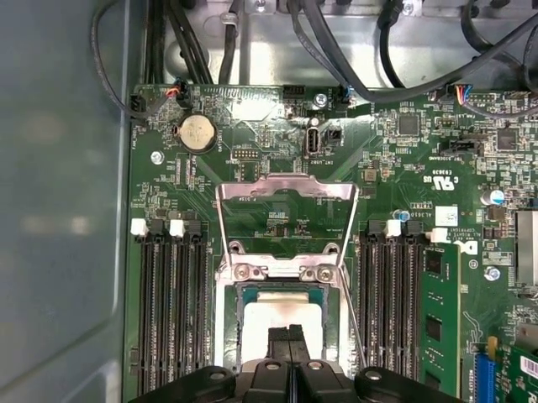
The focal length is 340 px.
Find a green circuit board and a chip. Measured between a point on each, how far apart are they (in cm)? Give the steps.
Green circuit board: at (429, 159), depth ≈ 19.3 cm
Chip: at (507, 136), depth ≈ 19.3 cm
Difference in the image plane ≈ 4.8 cm
Depth difference = 19.3 - 19.3 = 0.0 cm
Distance = √(difference in the image plane² + depth difference²) = √(4.8² + 0.0²) = 4.8 cm
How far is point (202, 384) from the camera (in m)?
0.095
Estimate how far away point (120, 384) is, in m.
0.189
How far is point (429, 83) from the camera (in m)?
0.187
